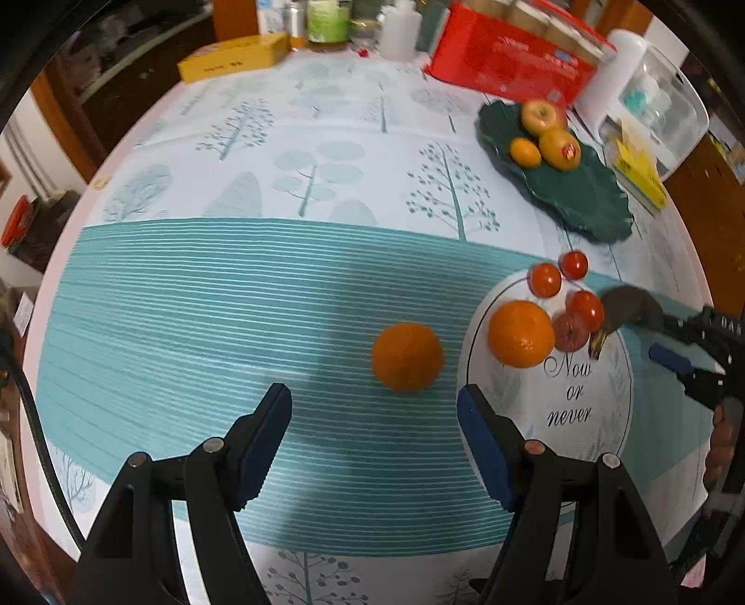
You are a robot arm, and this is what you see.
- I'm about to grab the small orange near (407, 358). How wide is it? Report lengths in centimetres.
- 4.0 centimetres
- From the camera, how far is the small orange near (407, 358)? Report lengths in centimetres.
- 14.6 centimetres
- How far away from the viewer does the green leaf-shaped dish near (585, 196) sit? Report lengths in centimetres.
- 26.1 centimetres
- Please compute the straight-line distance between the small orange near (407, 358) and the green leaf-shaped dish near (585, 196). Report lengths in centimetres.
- 32.6 centimetres
